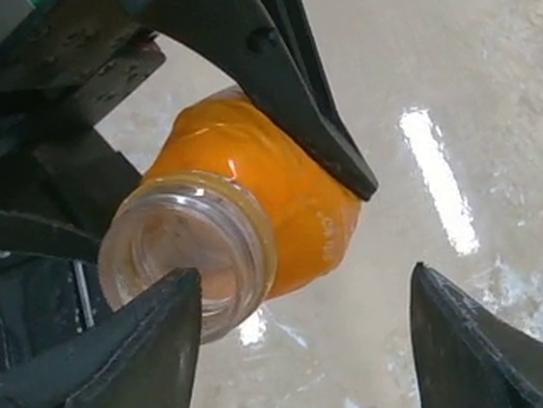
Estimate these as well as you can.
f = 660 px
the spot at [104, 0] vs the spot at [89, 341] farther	spot at [104, 0]
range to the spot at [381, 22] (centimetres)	51.7
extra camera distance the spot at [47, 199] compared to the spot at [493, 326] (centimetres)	9.0
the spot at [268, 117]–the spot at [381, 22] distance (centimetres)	36.7
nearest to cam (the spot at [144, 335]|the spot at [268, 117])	spot at [144, 335]
